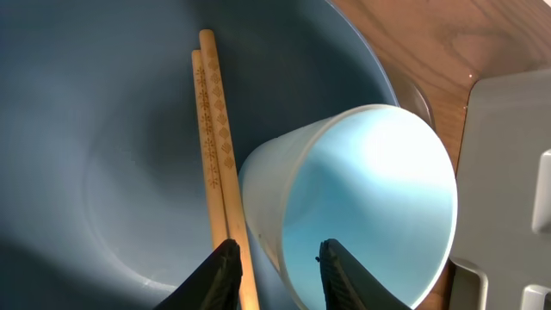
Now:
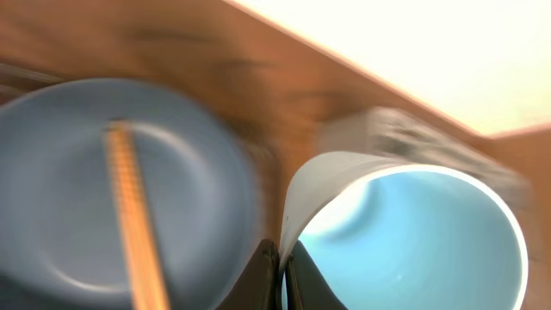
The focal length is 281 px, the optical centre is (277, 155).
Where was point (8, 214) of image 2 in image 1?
[52, 169]
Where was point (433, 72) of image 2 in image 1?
out of view
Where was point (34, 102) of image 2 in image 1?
out of view
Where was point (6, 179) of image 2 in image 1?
[48, 113]
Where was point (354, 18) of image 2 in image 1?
out of view
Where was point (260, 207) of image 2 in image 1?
hidden
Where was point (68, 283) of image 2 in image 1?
[131, 278]
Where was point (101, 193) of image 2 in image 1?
[180, 150]
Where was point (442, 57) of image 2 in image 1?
out of view
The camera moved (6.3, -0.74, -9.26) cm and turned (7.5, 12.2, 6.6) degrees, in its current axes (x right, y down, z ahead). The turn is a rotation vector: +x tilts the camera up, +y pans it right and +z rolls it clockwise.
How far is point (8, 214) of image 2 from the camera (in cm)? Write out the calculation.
Match in image 1: (52, 169)
Lens distortion: small
With the camera's turn undone = (52, 169) rotated by (-7.5, -12.2, -6.6) degrees = (-70, 251)
Disparity in x = -70 - 8 = -78 px
Pixels from centre = -70 - 277 = -347 px
Depth = (focal length * move right - pixels from centre * move ahead) / disparity = (281 * 6.3 - (-347) * (-9.26)) / (-78) = (1770.3 - 3213.22) / (-78) = -1442.92 / (-78) = 18.5 cm
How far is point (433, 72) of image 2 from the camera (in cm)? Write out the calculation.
Match in image 1: out of view, so can't triangulate
Depth by eye ≈ 47.4 cm
